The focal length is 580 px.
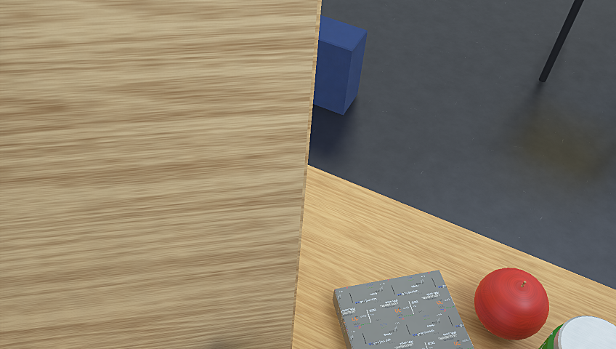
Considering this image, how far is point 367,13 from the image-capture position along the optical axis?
96.19 inches

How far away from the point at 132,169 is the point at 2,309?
0.176m

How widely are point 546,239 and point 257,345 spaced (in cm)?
140.2

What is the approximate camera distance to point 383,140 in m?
1.941

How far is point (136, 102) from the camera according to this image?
29.2 cm

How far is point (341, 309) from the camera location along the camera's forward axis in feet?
2.163

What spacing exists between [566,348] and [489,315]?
0.121m

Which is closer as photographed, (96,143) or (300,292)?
(96,143)

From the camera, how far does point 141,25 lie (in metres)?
0.259

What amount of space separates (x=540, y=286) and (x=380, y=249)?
0.650 feet

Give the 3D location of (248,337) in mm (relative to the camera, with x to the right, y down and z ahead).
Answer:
(-53, 143, 508)

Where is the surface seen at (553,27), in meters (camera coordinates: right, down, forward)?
(1.045, -0.627, 2.456)

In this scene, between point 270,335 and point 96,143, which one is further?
point 270,335

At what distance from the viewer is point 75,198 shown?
33.7 cm

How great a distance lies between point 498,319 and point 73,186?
482mm

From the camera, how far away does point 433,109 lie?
2.062 m

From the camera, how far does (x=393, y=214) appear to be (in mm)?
787

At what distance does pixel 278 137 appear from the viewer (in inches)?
12.90

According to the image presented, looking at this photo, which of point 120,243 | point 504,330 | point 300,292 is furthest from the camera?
point 300,292

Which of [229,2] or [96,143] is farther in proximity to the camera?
[96,143]

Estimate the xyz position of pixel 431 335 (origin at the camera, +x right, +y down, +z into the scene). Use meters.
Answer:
(0.138, 0.180, 0.644)

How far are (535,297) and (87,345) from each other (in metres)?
0.457

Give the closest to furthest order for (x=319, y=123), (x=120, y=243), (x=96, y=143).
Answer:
(x=96, y=143)
(x=120, y=243)
(x=319, y=123)
